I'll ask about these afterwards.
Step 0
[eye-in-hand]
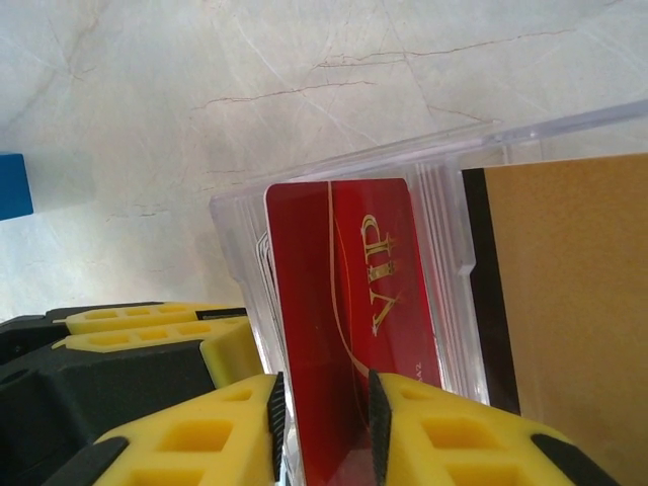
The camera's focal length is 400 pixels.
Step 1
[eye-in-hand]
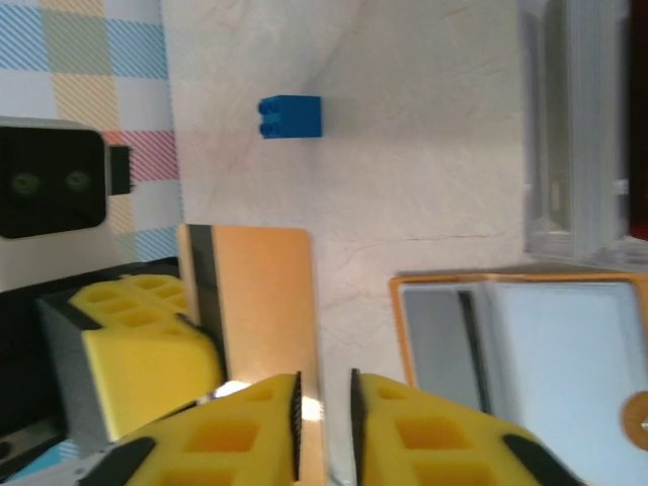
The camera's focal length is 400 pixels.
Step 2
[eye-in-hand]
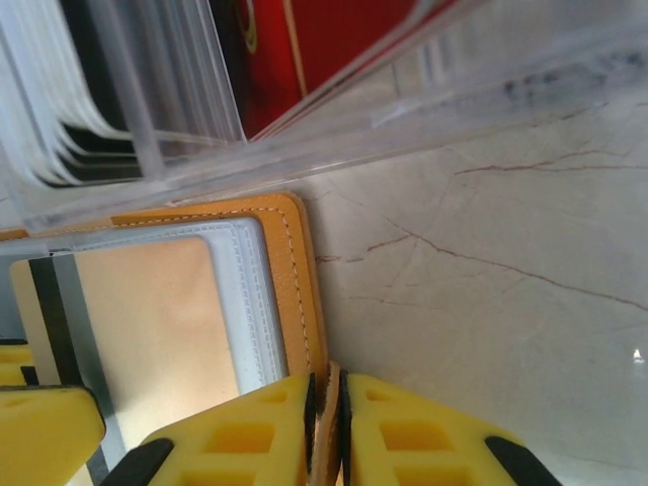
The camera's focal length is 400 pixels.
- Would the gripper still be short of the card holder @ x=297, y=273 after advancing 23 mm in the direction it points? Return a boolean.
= false
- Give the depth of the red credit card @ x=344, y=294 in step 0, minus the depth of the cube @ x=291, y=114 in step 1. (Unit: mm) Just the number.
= -207
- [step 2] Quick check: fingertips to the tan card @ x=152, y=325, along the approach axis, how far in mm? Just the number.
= 17
